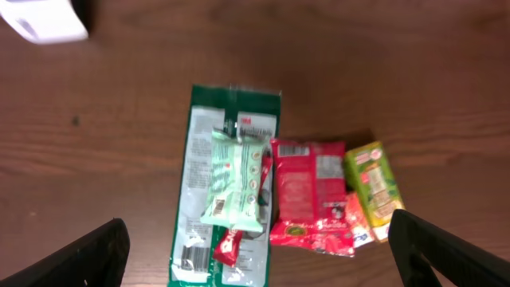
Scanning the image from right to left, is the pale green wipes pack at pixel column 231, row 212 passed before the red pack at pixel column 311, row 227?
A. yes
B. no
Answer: B
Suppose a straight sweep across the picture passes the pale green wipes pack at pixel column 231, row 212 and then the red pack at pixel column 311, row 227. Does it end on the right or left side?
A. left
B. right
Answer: B
